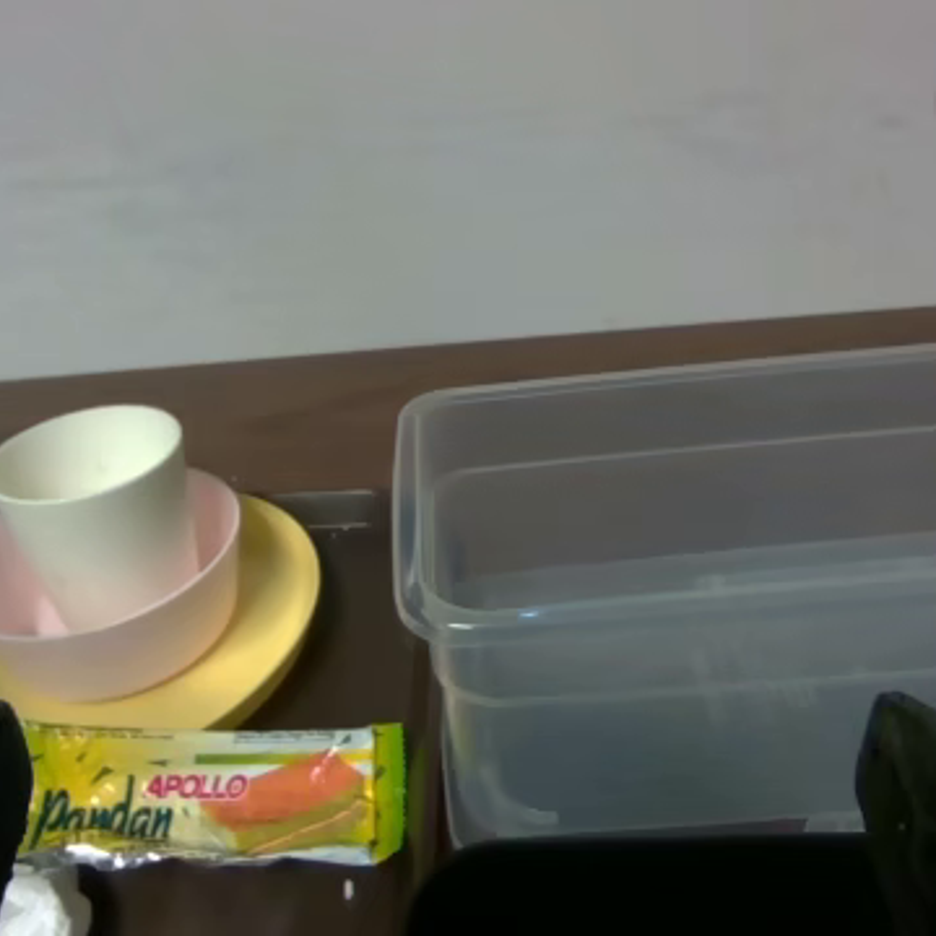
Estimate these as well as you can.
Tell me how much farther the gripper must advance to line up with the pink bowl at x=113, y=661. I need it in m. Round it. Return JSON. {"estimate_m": 0.18}
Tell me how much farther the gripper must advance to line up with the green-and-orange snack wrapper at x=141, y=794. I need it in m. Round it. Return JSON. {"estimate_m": 0.13}
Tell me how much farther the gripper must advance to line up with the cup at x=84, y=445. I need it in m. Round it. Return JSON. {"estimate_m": 0.25}
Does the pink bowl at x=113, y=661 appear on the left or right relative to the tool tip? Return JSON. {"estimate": "left"}
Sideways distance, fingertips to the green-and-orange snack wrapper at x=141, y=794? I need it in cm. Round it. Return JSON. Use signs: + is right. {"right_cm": -9}
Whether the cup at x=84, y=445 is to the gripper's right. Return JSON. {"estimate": false}
